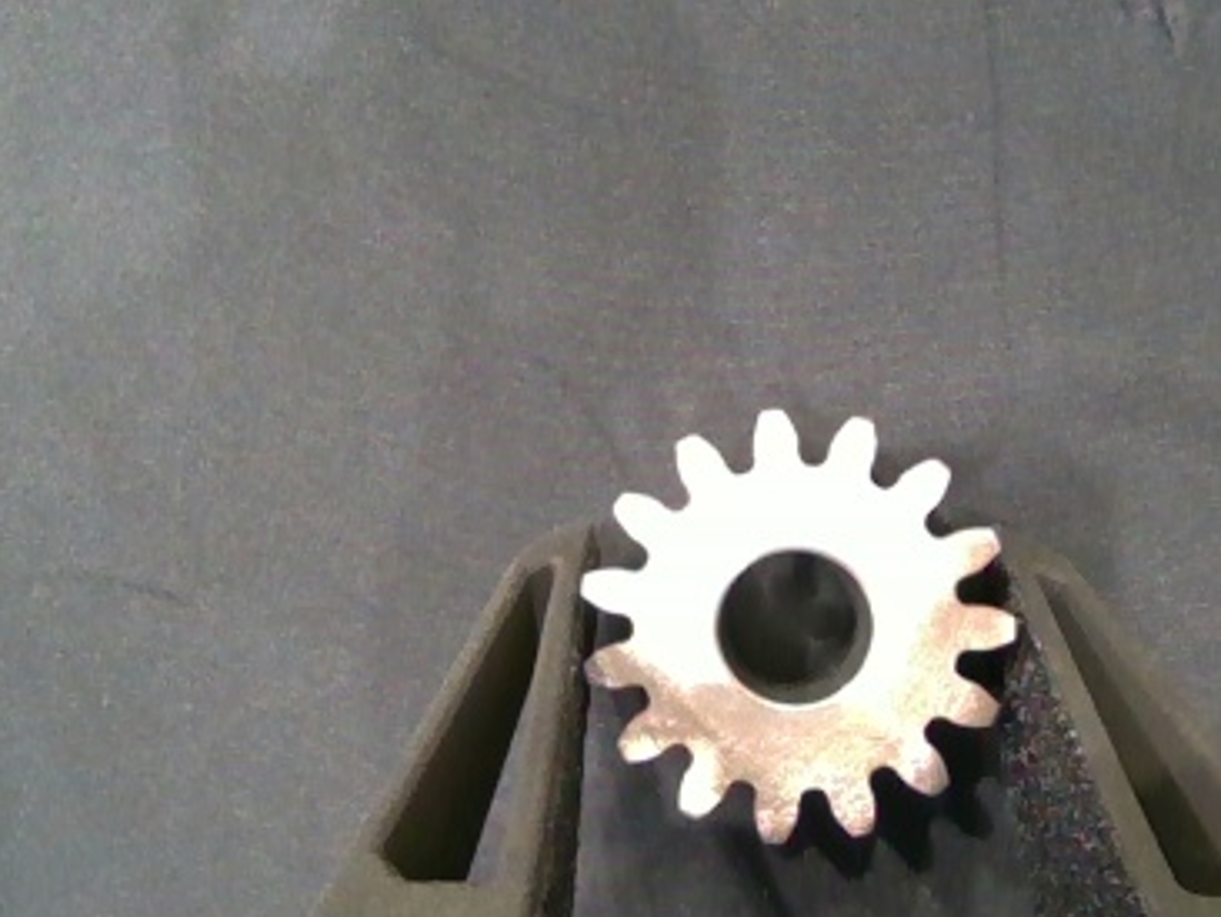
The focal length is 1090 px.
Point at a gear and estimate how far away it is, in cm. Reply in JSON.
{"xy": [795, 608], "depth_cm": 12.5}
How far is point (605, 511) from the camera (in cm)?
13.2
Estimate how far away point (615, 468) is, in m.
0.132
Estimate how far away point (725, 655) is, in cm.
11.6
